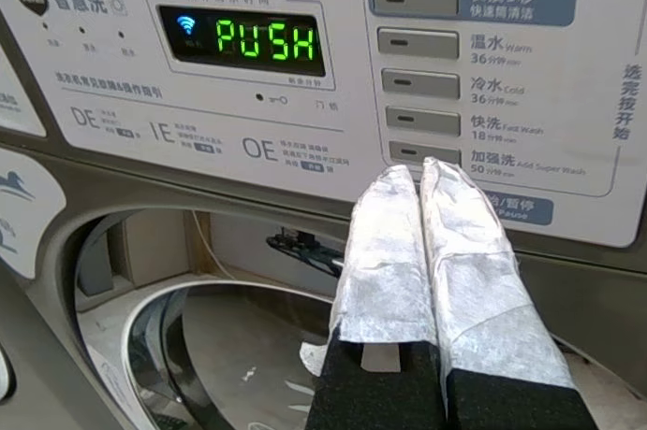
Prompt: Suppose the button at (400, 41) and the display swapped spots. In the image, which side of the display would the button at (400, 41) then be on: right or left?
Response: Left.

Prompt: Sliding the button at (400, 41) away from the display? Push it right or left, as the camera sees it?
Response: Right.

